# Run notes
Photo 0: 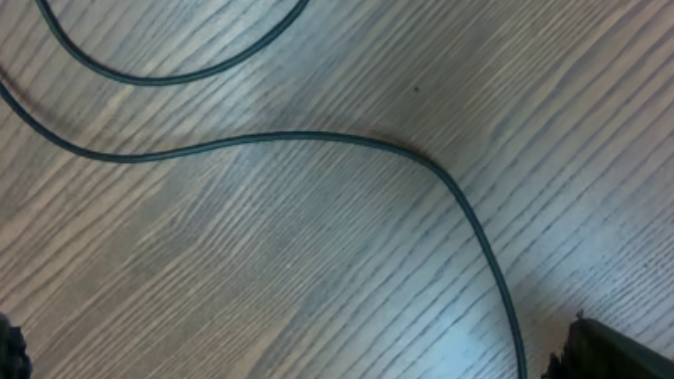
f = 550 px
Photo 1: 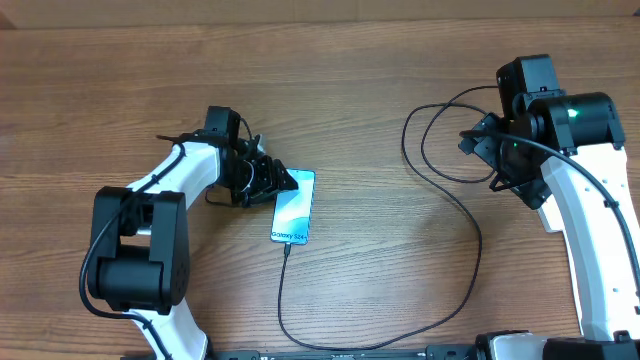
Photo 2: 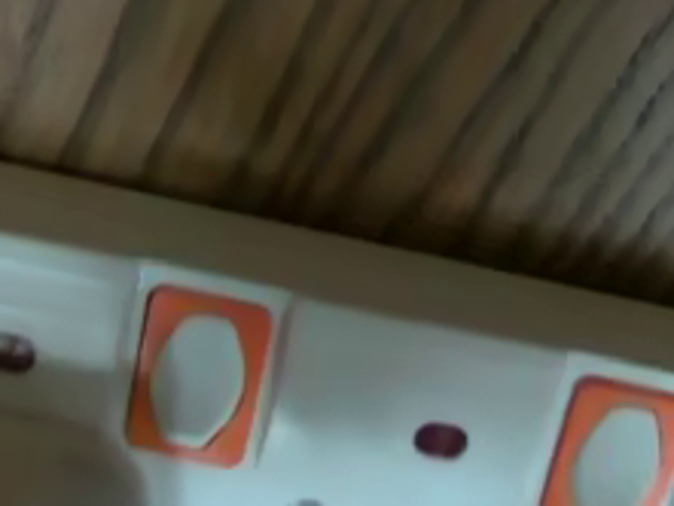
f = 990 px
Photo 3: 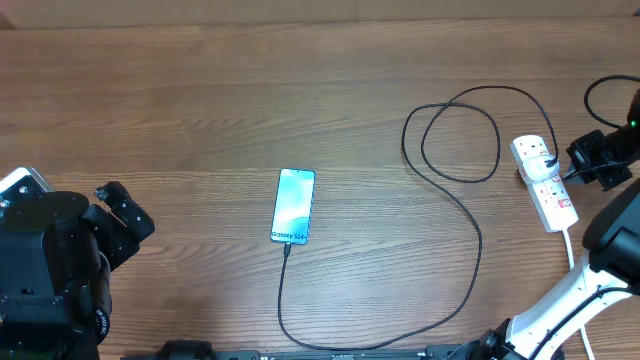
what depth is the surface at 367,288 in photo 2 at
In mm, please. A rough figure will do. It's about 124mm away.
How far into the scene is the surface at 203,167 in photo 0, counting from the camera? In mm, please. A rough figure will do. Depth: 314mm.
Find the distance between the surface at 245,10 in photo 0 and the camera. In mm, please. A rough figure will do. Looks like 291mm.
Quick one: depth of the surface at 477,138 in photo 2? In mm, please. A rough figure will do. The depth is 129mm.
